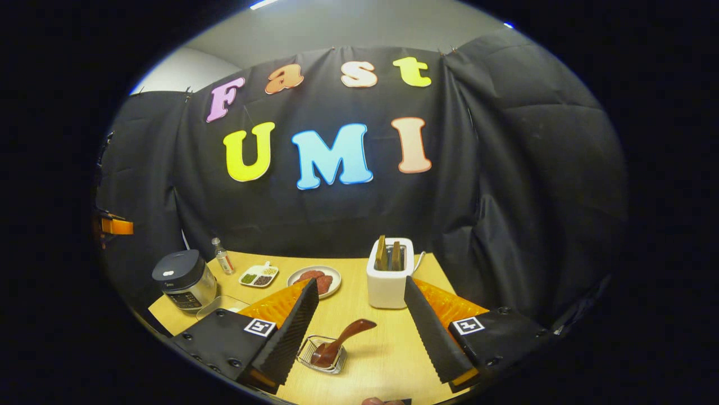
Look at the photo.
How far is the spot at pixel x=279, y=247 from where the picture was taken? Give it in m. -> 0.913 m
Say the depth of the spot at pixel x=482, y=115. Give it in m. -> 0.624 m
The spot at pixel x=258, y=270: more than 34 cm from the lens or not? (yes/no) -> yes
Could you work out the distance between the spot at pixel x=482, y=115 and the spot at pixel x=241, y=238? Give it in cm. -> 153.3 cm
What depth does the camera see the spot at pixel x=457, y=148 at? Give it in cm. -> 79.7 cm
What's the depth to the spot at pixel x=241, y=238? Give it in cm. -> 87.8 cm
